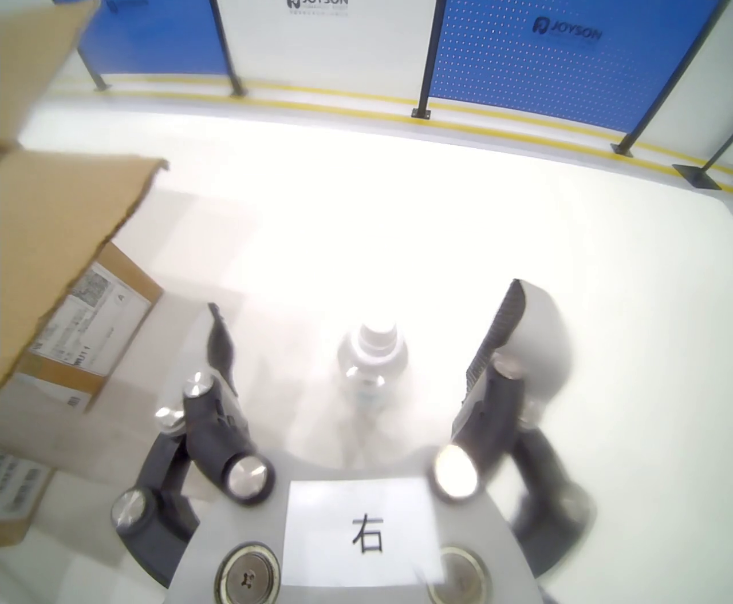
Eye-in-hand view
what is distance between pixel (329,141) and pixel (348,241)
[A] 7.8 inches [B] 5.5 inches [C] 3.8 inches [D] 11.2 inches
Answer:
A
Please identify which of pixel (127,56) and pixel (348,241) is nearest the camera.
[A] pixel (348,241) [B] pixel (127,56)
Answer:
A
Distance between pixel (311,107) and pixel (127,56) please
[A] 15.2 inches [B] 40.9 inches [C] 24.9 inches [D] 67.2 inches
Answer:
D
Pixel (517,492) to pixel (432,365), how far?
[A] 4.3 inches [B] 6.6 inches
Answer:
A
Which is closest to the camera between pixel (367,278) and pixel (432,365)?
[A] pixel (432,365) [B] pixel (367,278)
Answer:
A
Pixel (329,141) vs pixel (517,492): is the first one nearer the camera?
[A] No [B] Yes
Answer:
A
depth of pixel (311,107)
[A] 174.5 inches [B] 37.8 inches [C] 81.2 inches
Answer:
C
